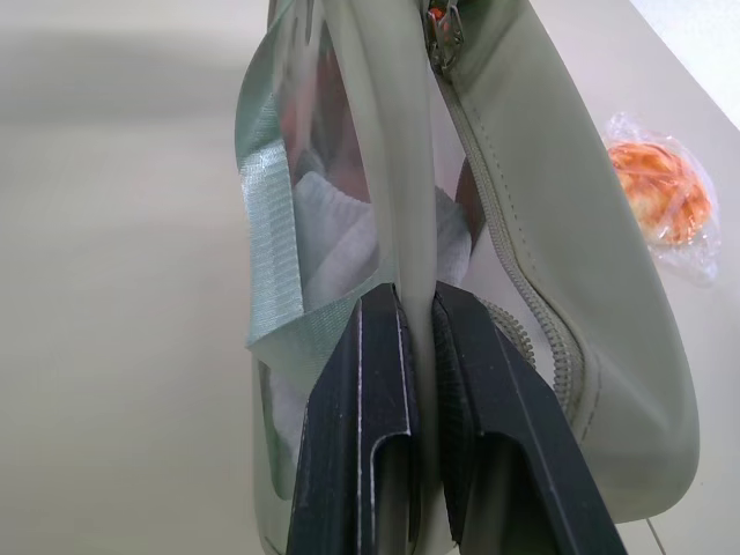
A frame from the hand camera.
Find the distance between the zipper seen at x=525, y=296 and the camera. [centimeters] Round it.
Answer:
Maybe 10 cm.
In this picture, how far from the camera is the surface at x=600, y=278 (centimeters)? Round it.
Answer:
Around 10 cm.
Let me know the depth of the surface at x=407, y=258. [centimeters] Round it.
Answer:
9 cm.
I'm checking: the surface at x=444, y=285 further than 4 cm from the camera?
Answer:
Yes.
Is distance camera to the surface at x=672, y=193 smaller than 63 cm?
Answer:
Yes.
